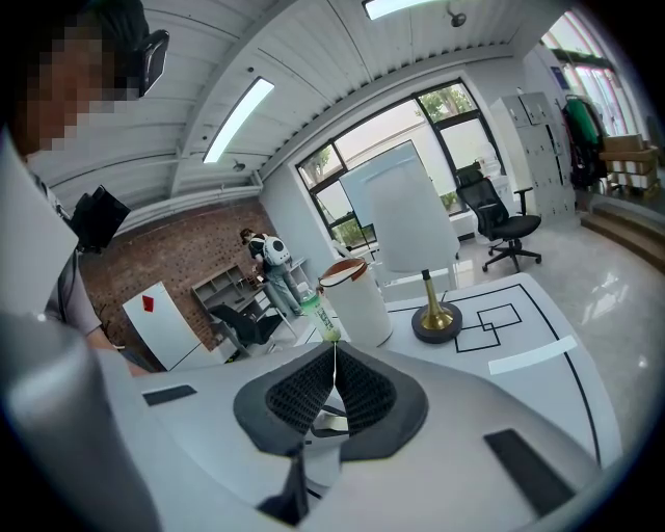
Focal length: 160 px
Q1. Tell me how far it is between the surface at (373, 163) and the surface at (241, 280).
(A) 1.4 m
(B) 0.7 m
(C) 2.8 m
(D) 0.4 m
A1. C

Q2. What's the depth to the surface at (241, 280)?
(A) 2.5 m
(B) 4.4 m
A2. A

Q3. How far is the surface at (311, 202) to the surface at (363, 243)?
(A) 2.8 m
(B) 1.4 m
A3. B

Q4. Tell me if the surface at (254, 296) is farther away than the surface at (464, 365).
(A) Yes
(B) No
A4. A

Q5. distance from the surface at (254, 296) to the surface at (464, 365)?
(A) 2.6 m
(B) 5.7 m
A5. A

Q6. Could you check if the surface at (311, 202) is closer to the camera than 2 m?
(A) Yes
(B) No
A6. B

